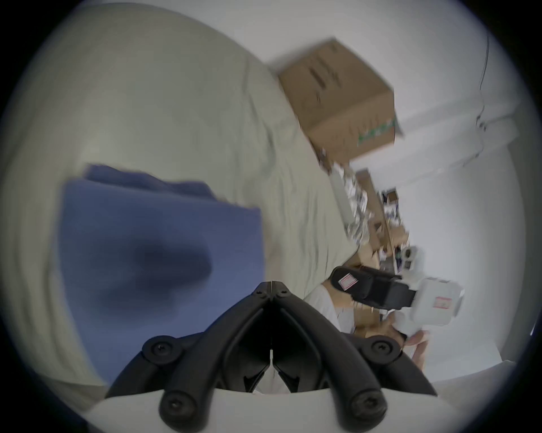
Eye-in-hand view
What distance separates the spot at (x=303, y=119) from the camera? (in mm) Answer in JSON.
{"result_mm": 695}
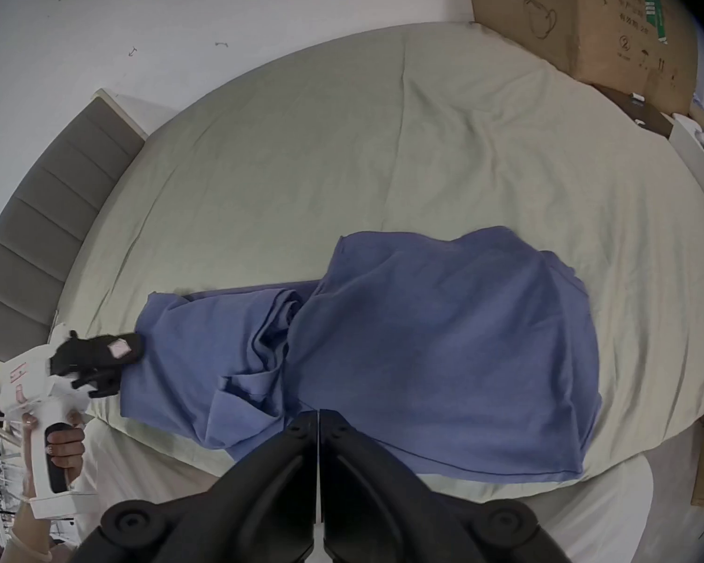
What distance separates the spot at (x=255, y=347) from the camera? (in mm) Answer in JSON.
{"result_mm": 193}
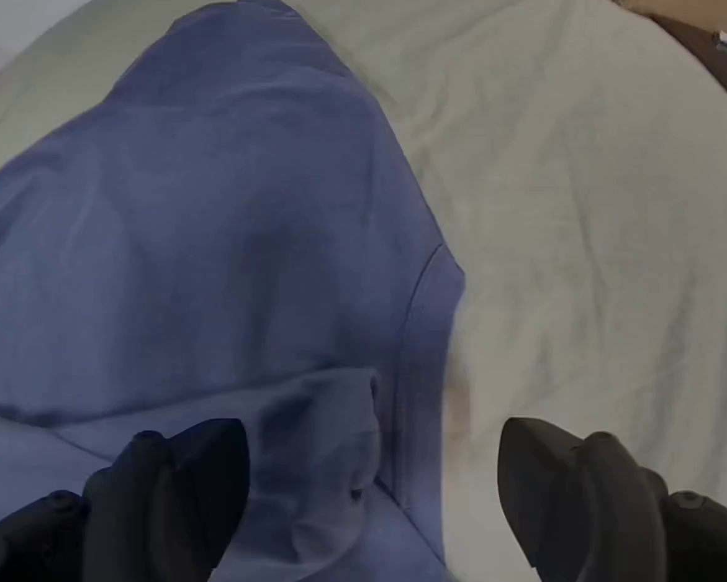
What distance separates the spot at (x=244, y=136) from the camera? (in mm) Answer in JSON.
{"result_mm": 175}
